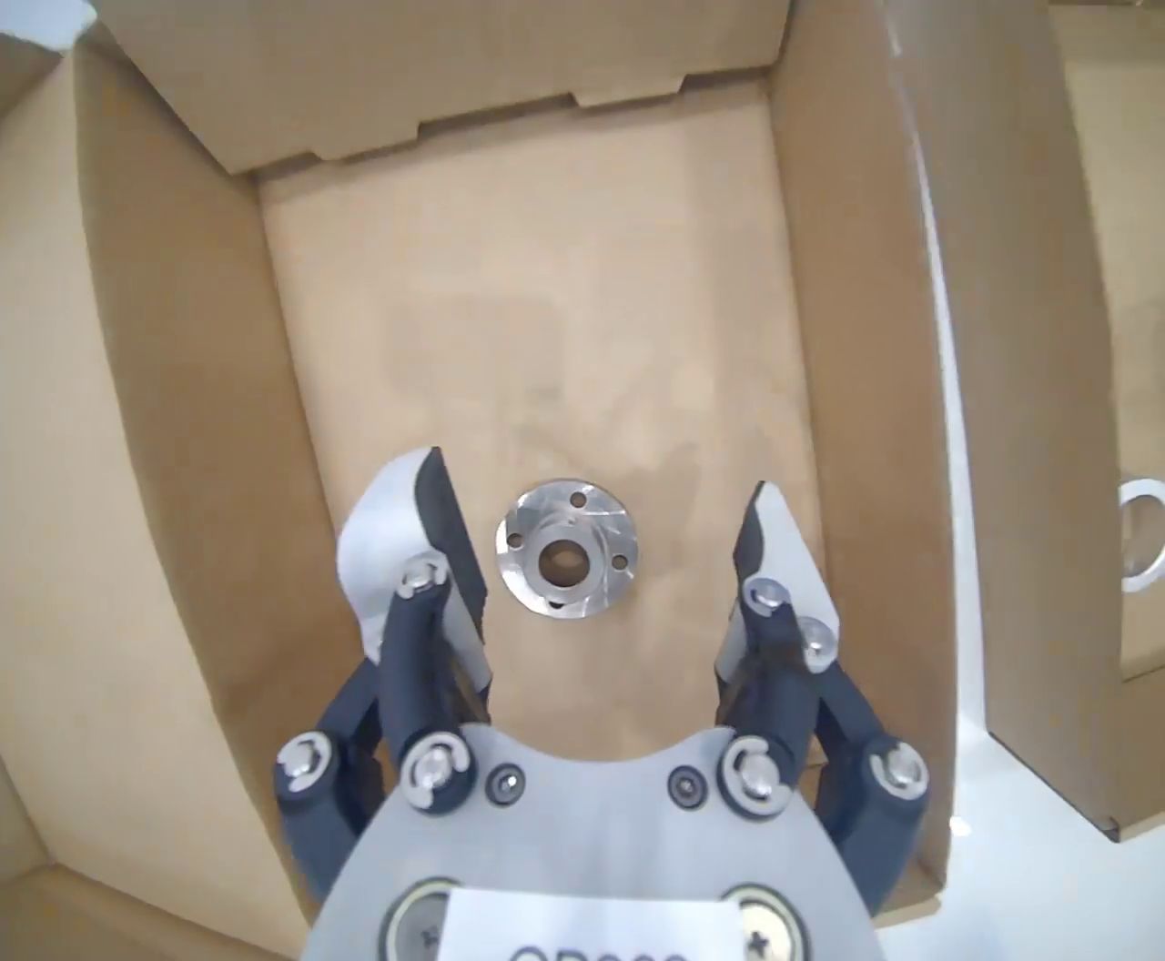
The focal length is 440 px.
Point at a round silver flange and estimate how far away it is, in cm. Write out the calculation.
Location: (565, 563)
Edges: (496, 549), (637, 549)
Size in the image = 637 - 496 = 141 px
Physical size ~ 5.6 cm
Depth = focal length * physical size / size in the image = 440 * 5.6 / 141 = 17.5 cm
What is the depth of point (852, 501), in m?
0.16
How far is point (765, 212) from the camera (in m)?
0.15
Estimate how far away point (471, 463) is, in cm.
17.5
